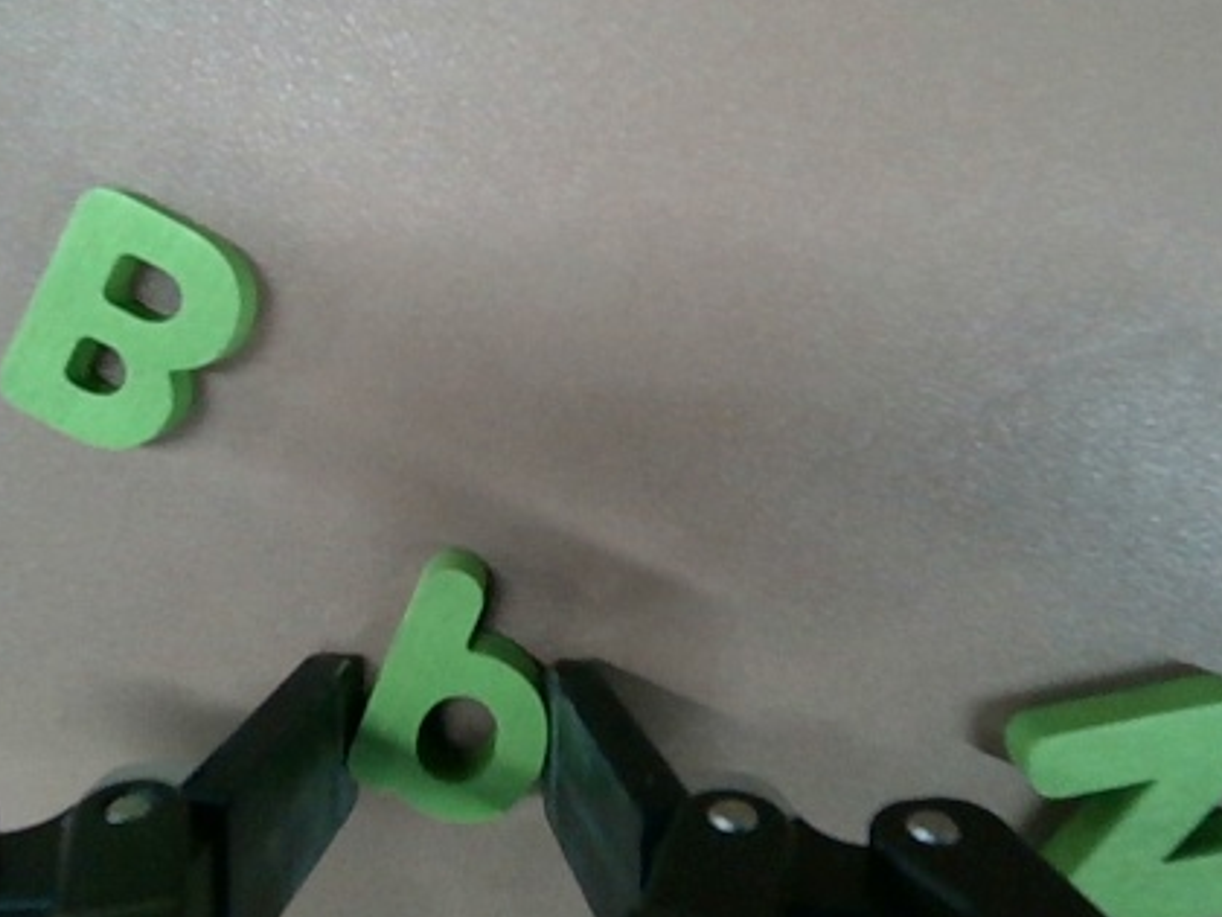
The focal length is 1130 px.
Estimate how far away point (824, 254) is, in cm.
14.7
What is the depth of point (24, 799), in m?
0.157
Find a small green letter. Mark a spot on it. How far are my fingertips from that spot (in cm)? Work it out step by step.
Where the fingertips would meet: pixel (450, 750), depth: about 16.4 cm
Small green letter: pixel (88, 312), depth: about 14.2 cm
Forward = object depth - fingertip depth = 14.2 - 16.4 = -2.2 cm
Right of the fingertips: about -4.4 cm
Down from the fingertips: about -6.4 cm
Straight-line distance = sqrt(forward^2 + right^2 + down^2) = sqrt((-2.2)^2 + (-4.4)^2 + (-6.4)^2) = 8.1 cm
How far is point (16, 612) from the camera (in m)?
0.154
